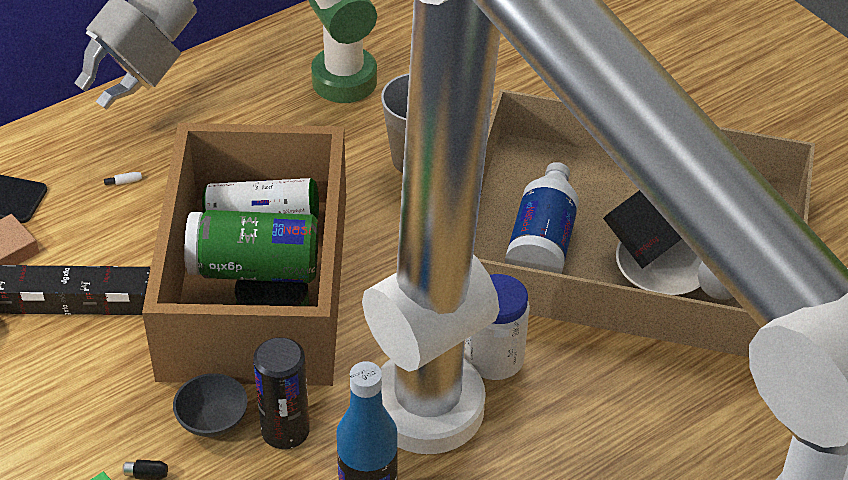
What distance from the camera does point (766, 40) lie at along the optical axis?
2115 mm

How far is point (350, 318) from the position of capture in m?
1.752

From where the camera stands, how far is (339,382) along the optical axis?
168.7 centimetres

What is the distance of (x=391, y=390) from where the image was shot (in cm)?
163.7

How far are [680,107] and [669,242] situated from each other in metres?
0.722

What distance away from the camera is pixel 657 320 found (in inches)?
67.48

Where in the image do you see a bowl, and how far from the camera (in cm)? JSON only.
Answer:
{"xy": [210, 404], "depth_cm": 165.8}

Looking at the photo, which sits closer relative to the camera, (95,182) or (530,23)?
(530,23)

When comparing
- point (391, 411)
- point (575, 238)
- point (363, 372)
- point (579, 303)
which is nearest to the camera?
point (363, 372)

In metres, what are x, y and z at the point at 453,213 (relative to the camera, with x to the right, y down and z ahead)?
(0.027, -0.024, 1.373)

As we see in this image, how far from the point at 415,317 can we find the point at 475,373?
0.206 metres

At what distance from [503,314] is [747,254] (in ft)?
1.940

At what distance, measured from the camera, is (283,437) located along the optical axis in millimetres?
1603

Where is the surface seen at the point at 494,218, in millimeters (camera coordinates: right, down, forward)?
(88, -27, 1863)

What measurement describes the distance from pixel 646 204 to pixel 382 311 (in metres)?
0.432

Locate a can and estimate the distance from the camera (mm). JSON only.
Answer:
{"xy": [264, 196], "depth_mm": 1774}

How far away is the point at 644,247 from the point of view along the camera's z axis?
1774 mm

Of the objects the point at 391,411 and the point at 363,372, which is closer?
the point at 363,372

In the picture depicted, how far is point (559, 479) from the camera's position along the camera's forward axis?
160.2 cm
